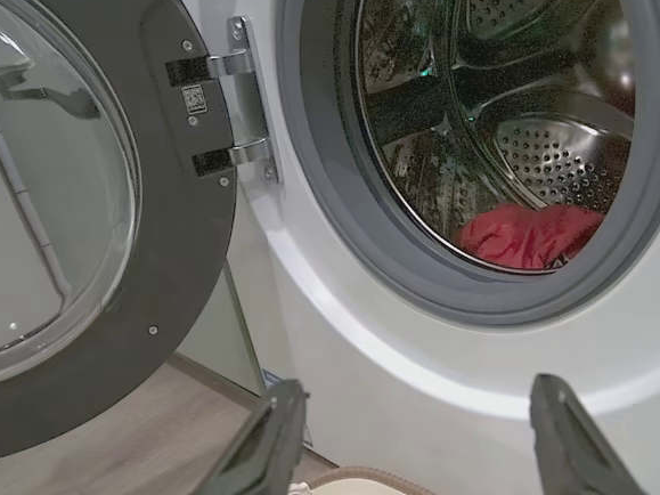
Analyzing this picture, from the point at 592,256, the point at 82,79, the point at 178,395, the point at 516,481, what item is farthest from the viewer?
the point at 178,395

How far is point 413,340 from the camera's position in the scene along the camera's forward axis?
51.9cm

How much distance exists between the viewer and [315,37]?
0.472 meters

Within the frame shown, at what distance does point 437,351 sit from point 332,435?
0.249 metres

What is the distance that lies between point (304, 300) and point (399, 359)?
4.74 inches

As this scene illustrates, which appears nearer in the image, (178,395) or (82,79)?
(82,79)

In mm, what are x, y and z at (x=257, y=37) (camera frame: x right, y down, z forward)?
(-58, -172, 491)

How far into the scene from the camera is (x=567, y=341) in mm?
393

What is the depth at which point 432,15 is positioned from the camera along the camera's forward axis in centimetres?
65.0

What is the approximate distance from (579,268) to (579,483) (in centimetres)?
31.6

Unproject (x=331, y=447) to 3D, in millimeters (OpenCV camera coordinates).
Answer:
(1, 257, 700)

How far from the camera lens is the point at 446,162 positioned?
0.683 m

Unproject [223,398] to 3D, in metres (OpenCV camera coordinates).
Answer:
(-0.174, 0.253, 0.939)

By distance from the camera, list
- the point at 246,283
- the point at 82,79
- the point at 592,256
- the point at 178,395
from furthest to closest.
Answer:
the point at 178,395 → the point at 246,283 → the point at 82,79 → the point at 592,256

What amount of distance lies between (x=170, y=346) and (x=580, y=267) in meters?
0.376

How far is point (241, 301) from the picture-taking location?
69.1 centimetres

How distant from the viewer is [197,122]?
49.8cm

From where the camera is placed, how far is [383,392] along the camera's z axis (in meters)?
0.558

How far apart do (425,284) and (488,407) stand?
121mm

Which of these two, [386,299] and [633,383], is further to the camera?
[386,299]

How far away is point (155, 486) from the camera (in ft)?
2.576

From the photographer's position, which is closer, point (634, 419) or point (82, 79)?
point (634, 419)

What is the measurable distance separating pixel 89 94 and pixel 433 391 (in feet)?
1.188
